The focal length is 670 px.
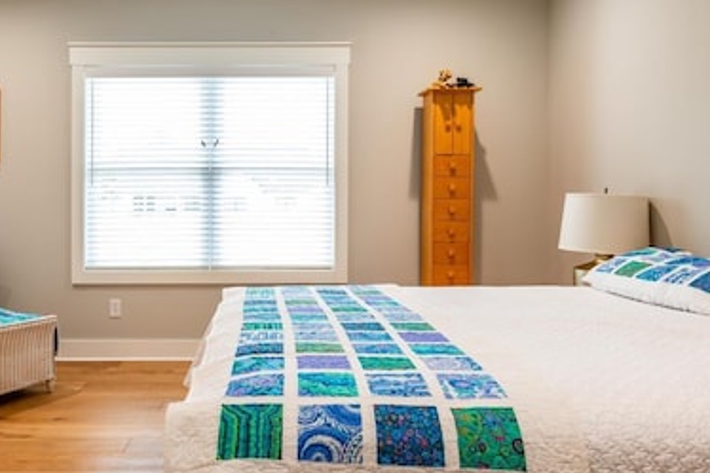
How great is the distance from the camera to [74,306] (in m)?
4.40

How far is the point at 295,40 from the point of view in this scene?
14.5 ft

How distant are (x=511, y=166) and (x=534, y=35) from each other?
2.97 feet

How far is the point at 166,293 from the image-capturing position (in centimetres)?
447

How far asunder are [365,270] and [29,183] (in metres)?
2.37

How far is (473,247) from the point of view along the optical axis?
4683 millimetres

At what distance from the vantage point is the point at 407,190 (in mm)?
4627

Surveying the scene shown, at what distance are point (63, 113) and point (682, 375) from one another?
13.0ft

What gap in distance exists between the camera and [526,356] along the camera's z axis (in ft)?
5.84

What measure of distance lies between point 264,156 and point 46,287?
1738mm

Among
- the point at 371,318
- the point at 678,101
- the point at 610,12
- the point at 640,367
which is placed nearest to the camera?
the point at 640,367

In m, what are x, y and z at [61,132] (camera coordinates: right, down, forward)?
(-1.99, -0.71, 4.29)

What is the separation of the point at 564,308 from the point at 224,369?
148cm

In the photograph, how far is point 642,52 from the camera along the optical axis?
11.6 ft

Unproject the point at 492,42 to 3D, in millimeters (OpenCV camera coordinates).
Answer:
(924, -1325, 4620)

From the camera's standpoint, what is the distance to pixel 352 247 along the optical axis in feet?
15.2

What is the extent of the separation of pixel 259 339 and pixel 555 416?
0.80 metres

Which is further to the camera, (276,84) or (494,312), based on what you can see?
(276,84)

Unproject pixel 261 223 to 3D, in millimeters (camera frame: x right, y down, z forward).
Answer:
(-651, -93, 4536)

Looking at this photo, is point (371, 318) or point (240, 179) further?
point (240, 179)

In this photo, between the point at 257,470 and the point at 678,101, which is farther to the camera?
the point at 678,101

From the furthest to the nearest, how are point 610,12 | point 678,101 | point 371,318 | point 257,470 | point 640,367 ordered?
point 610,12
point 678,101
point 371,318
point 640,367
point 257,470

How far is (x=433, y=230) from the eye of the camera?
14.3 feet
